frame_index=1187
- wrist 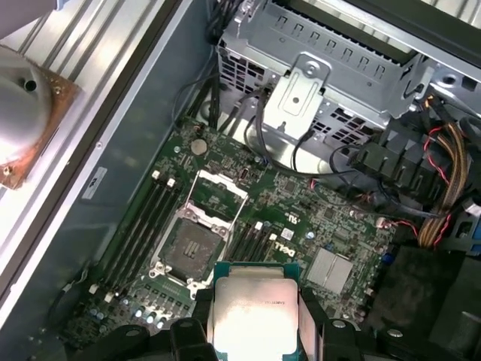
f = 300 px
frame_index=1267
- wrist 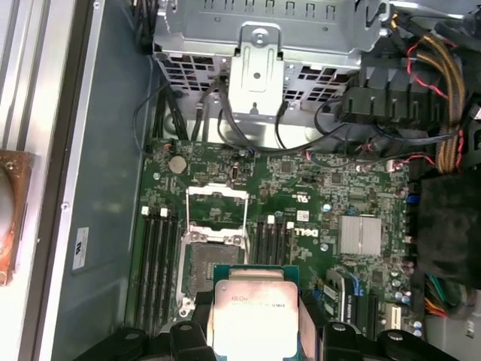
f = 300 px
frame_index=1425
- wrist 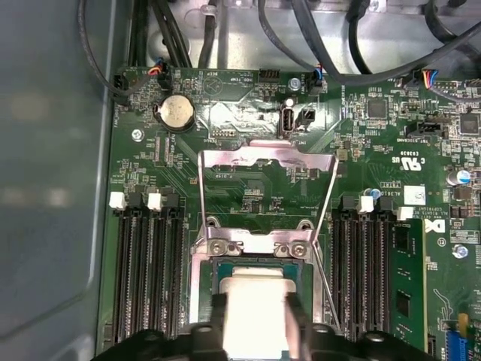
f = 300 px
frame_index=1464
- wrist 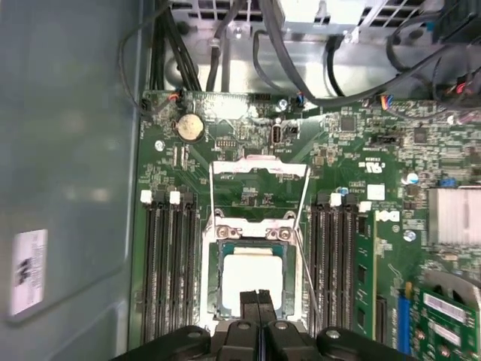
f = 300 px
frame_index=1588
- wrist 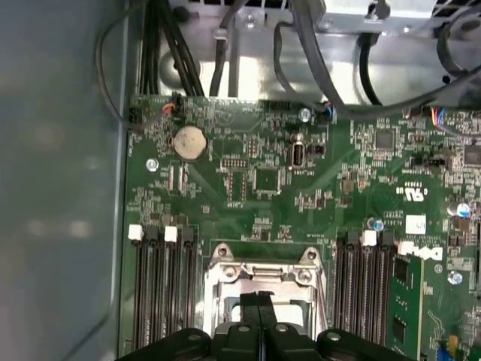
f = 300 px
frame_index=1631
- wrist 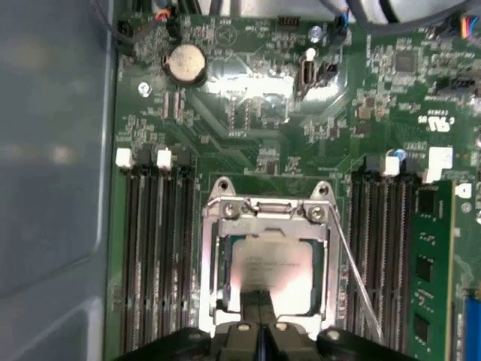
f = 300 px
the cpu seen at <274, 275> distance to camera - 16 cm
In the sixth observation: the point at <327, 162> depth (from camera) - 17 cm
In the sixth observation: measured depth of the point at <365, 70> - 17 cm
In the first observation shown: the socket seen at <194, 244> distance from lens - 36 cm
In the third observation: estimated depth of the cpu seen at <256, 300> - 16 cm
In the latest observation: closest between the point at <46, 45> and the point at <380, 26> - The point at <46, 45>
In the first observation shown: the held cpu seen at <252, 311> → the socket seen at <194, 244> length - 22 cm
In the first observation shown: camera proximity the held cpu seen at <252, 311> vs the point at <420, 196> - The held cpu seen at <252, 311>
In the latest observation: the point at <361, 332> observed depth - 16 cm
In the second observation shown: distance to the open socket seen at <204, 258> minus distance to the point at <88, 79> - 13 cm
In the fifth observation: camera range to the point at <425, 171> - 19 cm
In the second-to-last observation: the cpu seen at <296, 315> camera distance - 18 cm
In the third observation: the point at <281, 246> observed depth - 17 cm
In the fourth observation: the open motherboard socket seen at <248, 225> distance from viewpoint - 22 cm
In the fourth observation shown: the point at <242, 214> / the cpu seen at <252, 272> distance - 4 cm
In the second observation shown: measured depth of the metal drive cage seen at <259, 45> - 27 cm
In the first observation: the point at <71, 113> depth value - 39 cm
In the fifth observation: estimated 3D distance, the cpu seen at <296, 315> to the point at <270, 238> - 5 cm
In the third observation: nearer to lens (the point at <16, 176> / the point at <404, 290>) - The point at <16, 176>
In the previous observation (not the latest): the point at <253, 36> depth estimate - 20 cm
